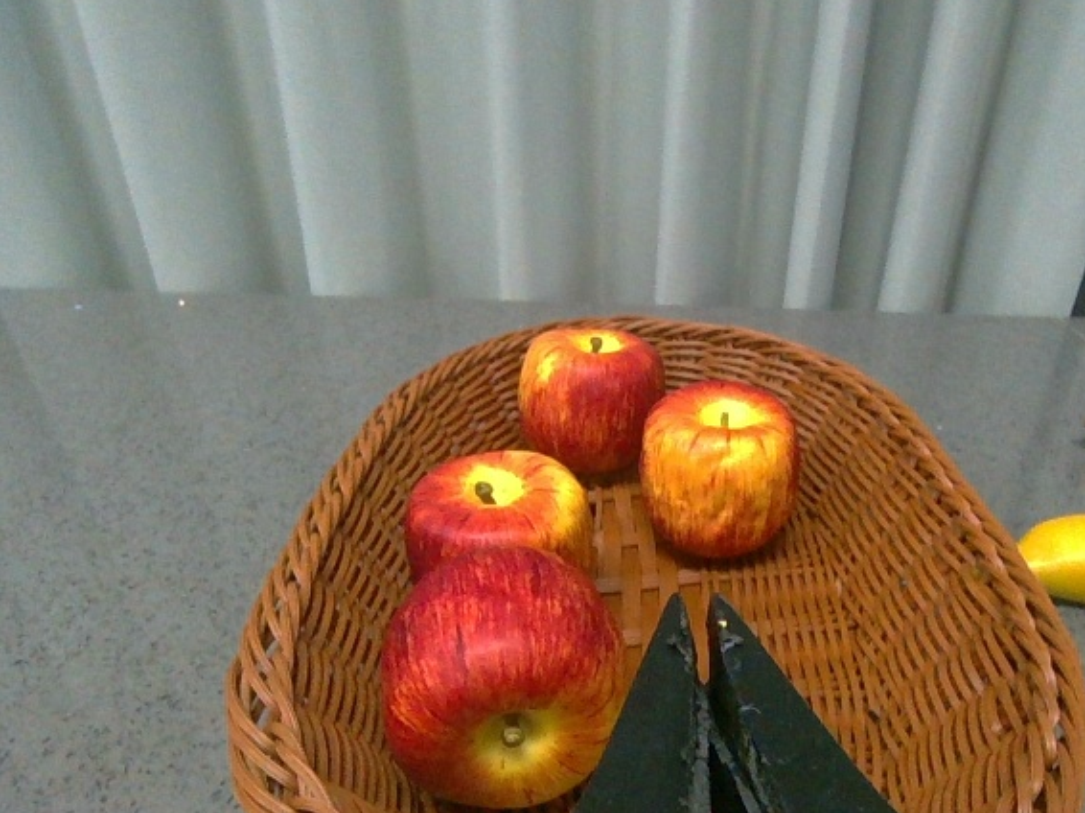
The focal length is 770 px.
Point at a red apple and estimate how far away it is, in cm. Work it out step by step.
Pixel: (593, 380)
Opposite edges: (591, 328), (591, 472)
Apparent span = 472 - 328 = 144 px
Physical span: about 7.0 cm
Depth = focal length * physical span / apparent span = 770 * 7.0 / 144 = 37.4 cm
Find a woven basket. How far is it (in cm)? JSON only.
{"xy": [894, 601], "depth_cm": 28.2}
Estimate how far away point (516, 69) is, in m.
0.56
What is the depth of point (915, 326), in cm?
62.1
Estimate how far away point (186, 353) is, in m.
0.55
